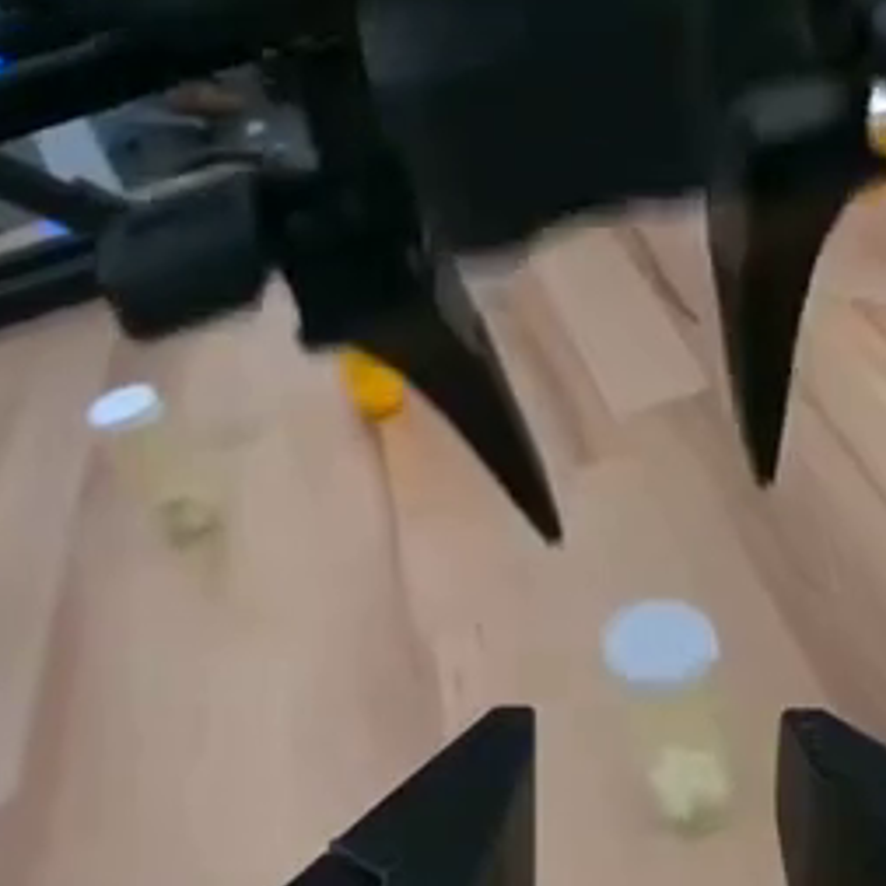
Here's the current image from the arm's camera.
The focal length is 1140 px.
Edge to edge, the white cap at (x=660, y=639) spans 2.6 cm.
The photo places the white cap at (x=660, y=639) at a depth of 26.7 cm.
